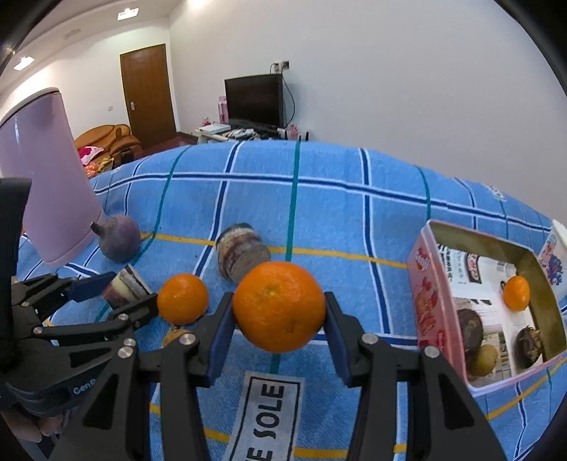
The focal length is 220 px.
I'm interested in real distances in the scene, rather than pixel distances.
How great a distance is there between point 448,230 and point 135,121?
4.527 meters

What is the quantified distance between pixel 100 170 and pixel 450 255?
7.473 feet

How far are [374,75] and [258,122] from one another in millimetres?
1031

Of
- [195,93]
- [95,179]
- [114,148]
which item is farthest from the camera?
[195,93]

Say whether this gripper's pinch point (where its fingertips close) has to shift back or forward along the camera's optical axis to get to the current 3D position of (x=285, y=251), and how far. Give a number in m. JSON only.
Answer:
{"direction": "forward", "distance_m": 0.067}

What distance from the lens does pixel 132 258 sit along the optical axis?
0.634 ft

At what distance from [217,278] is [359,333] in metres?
0.131

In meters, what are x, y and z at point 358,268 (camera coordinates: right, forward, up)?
(0.071, 0.180, -0.022)

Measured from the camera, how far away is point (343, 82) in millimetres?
1035

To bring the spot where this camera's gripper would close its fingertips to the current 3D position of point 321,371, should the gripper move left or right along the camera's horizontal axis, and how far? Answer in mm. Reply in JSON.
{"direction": "right", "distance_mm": 27}

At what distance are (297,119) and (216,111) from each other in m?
1.418

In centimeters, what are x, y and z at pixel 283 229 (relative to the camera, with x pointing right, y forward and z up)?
(0.6, 20.9, 1.3)

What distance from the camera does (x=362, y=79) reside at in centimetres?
93.7

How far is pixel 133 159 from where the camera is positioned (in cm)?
244.6

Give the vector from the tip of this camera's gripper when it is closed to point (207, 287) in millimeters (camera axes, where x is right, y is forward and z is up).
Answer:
(-58, 42, 0)

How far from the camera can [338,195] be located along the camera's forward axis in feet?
0.710

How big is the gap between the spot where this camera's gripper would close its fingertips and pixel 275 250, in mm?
74

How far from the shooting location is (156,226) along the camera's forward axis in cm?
22.7

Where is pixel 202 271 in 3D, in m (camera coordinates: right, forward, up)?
(-0.066, 0.184, -0.025)

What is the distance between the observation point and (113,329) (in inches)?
3.57

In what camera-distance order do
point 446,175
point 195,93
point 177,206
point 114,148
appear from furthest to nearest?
point 195,93, point 114,148, point 446,175, point 177,206

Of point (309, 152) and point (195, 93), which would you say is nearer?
point (309, 152)

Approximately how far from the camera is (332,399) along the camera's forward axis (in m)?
0.102

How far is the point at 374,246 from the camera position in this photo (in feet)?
0.656

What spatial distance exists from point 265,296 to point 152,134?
452.4 cm

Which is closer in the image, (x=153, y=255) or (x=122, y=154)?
(x=153, y=255)

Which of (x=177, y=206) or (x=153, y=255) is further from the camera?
(x=177, y=206)
